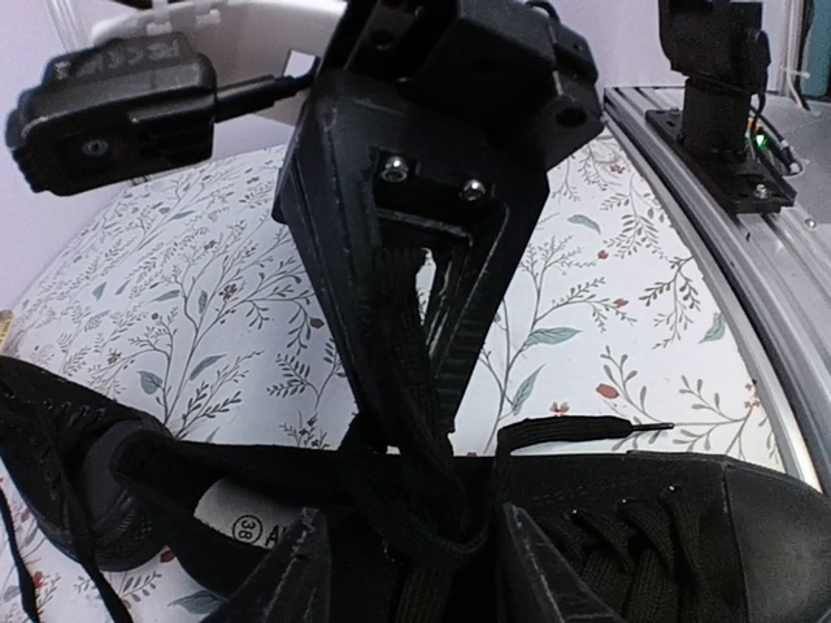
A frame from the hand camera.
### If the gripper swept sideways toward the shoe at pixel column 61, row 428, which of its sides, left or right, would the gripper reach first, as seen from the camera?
Right

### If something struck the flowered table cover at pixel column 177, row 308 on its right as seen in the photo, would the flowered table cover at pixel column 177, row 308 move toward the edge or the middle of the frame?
The edge

